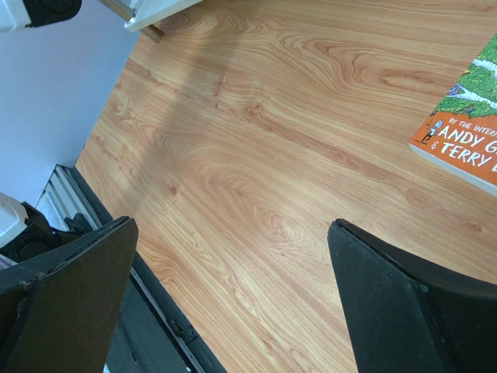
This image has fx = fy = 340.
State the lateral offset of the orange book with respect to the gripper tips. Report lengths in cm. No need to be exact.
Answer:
Right: 19 centimeters
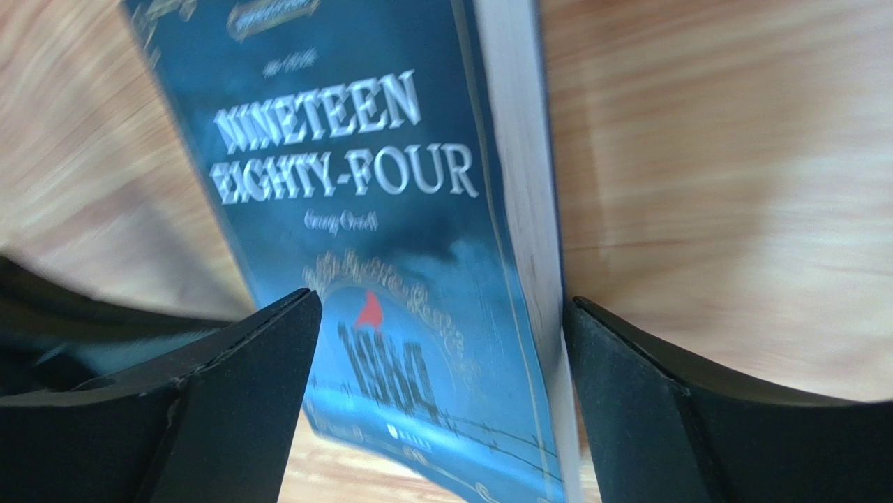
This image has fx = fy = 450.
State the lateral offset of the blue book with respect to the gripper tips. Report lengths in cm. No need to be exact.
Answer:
Left: 2 centimeters
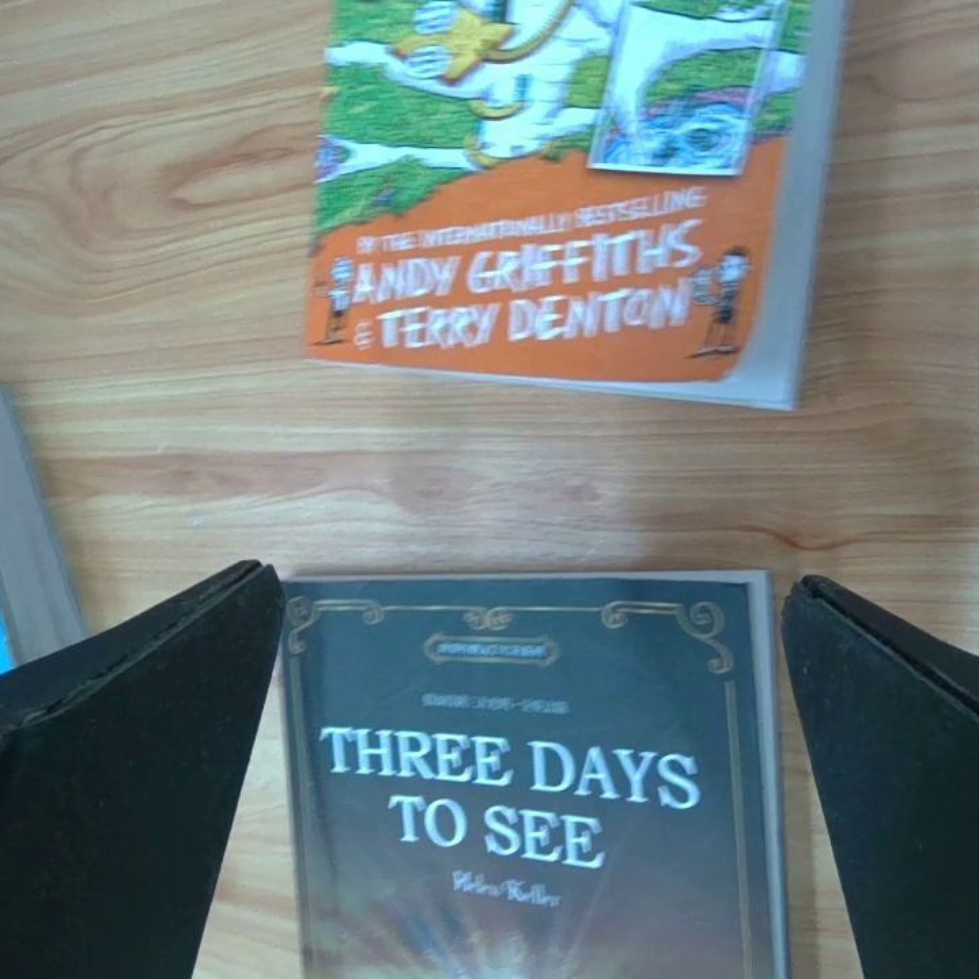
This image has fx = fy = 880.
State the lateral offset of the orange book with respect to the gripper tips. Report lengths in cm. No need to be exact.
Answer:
Right: 1 centimeter
